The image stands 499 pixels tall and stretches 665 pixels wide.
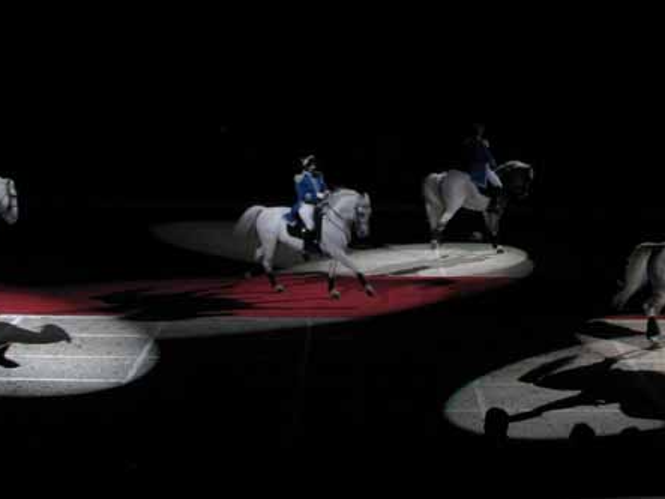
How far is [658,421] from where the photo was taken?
8.64 meters

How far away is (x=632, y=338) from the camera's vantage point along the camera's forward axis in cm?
1114

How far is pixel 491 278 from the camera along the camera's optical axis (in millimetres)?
13988

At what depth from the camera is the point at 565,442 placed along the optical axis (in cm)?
802

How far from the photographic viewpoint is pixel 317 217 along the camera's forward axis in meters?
12.5

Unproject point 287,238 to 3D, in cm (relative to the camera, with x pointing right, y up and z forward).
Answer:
(-57, 15, 1306)

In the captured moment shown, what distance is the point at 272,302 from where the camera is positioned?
41.0 ft

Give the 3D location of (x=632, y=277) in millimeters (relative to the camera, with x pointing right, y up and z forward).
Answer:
(3178, -298, 10645)

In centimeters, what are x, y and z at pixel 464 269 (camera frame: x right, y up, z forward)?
(191, -29, 1463)

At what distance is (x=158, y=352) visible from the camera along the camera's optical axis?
34.2 feet

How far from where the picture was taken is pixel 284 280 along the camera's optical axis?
1385 centimetres

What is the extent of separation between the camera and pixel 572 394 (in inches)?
367

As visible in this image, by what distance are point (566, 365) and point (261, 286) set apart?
15.4 feet

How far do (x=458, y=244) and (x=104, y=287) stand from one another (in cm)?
620
